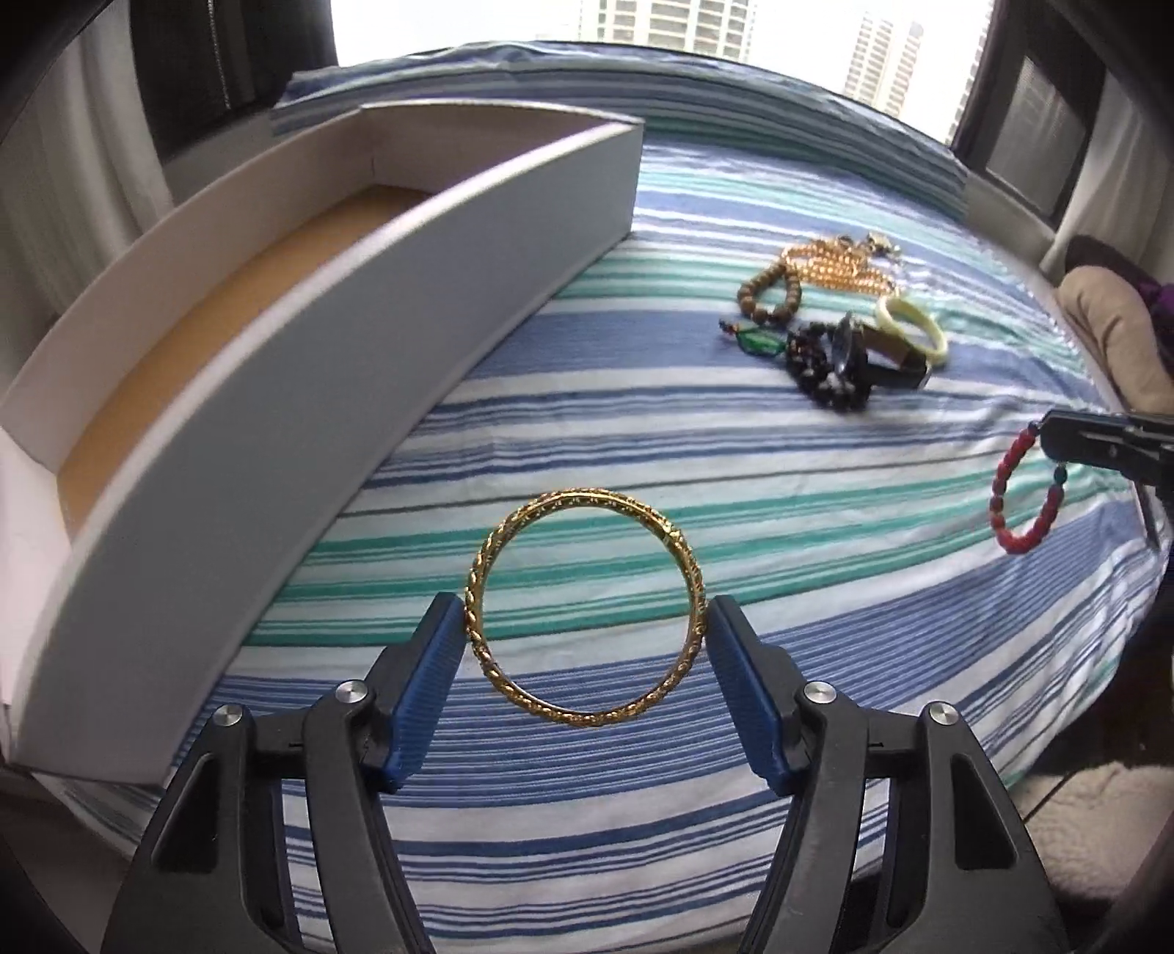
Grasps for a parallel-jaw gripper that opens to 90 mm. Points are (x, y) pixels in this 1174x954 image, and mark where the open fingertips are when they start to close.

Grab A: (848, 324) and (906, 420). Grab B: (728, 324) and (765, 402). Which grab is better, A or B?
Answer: A

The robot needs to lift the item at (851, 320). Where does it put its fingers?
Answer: [[814, 319], [886, 422]]

